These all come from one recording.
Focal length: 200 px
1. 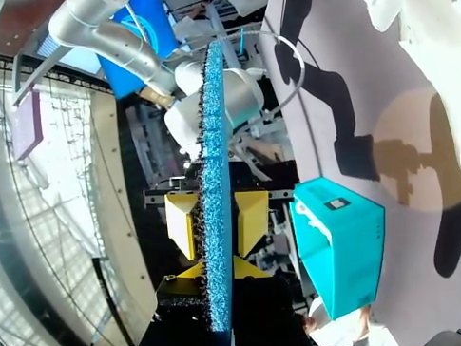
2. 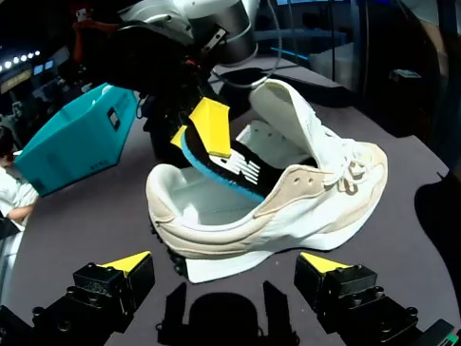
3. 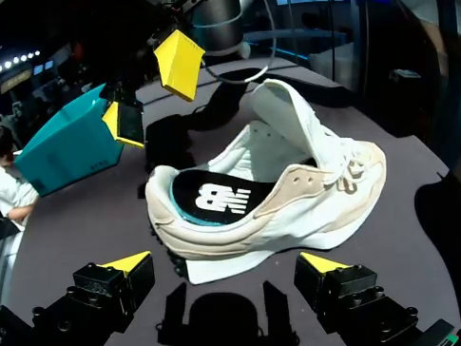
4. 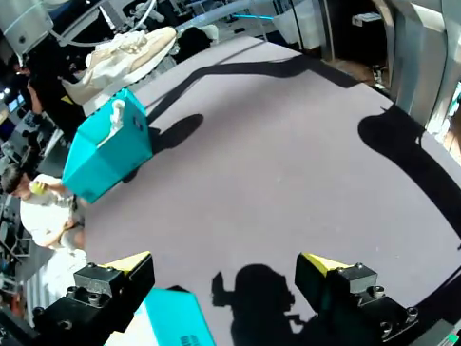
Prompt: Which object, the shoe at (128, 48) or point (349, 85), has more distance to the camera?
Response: point (349, 85)

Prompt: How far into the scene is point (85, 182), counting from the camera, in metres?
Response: 0.51

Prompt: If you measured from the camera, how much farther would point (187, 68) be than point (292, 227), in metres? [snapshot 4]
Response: 0.58

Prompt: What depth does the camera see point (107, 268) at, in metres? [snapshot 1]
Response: 4.88

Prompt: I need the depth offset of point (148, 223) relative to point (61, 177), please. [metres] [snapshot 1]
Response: 2.05

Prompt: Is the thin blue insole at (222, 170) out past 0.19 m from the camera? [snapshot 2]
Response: no

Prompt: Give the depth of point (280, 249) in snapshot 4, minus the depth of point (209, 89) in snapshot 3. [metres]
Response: -0.31

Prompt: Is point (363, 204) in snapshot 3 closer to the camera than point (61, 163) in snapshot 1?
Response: yes

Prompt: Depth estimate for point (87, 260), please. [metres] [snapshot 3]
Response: 0.23

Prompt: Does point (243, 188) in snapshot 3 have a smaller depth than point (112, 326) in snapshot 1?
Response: yes

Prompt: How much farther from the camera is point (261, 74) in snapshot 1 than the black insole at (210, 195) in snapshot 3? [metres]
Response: 1.26

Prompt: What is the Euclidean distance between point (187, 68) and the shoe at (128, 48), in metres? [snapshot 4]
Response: 0.66

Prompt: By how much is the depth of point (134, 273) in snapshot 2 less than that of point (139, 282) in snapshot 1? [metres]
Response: 5.22

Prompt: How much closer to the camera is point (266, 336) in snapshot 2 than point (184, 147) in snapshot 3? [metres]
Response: 0.25

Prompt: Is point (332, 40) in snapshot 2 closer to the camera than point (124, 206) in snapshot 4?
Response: no

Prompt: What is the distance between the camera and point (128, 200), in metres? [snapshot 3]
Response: 0.31

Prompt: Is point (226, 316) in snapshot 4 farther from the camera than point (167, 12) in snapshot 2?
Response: yes

